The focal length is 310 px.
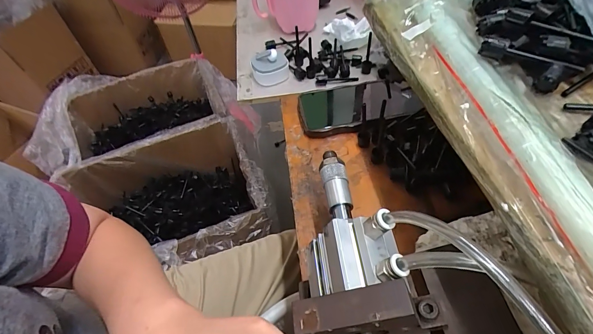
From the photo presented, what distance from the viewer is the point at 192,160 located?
34.06 inches

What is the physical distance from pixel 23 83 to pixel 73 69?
303 mm

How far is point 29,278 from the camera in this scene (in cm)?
24.1

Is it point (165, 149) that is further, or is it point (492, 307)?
point (165, 149)

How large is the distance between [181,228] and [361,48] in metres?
0.567

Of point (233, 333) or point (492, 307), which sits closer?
point (233, 333)

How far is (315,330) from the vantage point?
183 millimetres

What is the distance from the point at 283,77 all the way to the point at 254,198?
0.291 m

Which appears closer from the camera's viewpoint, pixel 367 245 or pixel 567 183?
pixel 567 183

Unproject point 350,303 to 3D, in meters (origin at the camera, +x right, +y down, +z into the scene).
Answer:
(0.032, 0.080, 0.183)

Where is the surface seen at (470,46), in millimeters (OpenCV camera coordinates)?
(132, -92, 240)

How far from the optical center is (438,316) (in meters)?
0.207

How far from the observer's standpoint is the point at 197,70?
99.5 centimetres

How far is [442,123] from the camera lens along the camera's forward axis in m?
0.223

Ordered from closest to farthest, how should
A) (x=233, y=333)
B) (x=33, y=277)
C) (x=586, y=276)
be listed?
(x=586, y=276) → (x=233, y=333) → (x=33, y=277)

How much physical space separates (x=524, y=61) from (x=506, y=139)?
0.095 meters

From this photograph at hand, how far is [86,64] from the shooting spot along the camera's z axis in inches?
63.54

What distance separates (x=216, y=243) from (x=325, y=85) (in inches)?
14.83

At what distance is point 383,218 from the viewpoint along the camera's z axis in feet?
0.684

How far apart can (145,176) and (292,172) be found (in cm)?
61.9

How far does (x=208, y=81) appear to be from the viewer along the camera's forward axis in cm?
88.5

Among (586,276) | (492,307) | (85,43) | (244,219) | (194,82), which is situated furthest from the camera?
(85,43)

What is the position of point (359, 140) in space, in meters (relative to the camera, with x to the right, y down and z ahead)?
(0.077, -0.032, 0.383)
